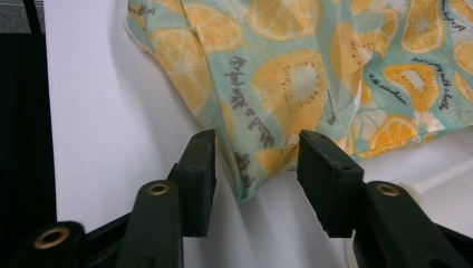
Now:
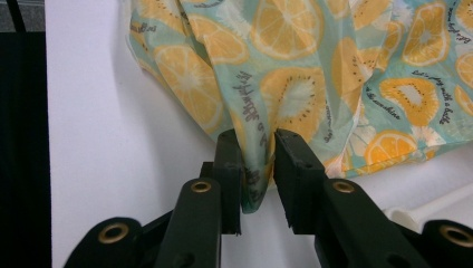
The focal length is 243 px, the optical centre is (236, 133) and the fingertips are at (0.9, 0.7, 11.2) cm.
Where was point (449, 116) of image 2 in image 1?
[447, 102]
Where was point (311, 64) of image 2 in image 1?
[309, 46]
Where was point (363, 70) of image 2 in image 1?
[362, 54]
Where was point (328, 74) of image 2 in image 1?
[327, 57]
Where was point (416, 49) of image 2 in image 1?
[414, 37]
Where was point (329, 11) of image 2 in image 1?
out of view
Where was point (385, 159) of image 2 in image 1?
[387, 143]
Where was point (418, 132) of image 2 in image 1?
[420, 117]
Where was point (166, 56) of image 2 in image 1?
[163, 40]
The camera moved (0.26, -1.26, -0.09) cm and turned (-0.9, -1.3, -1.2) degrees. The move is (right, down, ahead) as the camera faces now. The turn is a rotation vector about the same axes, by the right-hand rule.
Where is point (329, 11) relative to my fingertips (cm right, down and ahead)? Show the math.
Same point in image 1: out of view, so can't triangulate
Estimated depth: about 12.2 cm
Right of the camera = (x - centre x) * depth / focal length = (329 - 236) * 12.2 / 243 = 4.7 cm
Down from the camera = (y - centre y) * depth / focal length = (11 - 133) * 12.2 / 243 = -6.1 cm
From the fingertips = (right, down, depth) - fingertips = (4.7, -6.1, 12.2) - (0.9, 0.7, 11.2) = (3.8, -6.8, 1.0) cm
Would the fingertips close on that exact spot? no
